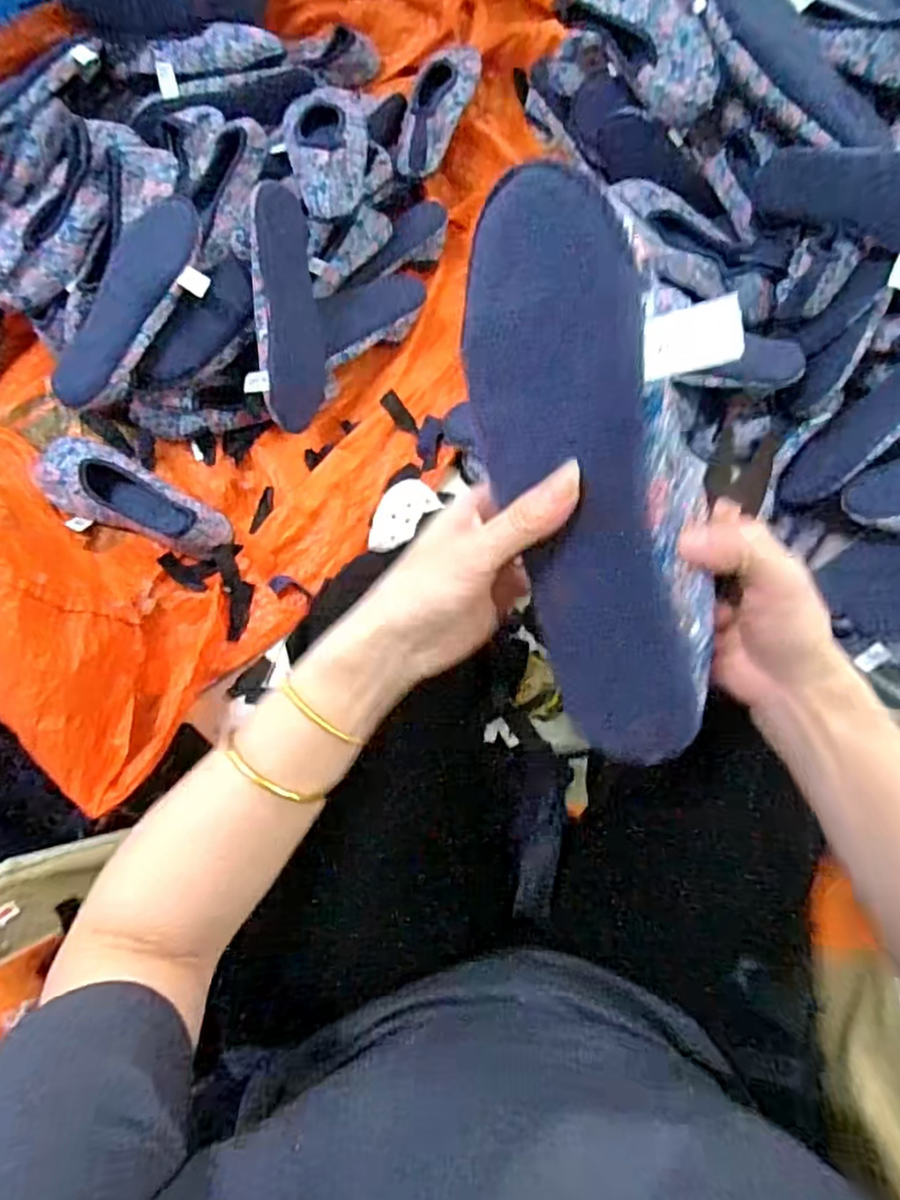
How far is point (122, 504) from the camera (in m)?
0.81
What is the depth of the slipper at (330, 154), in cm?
83.7
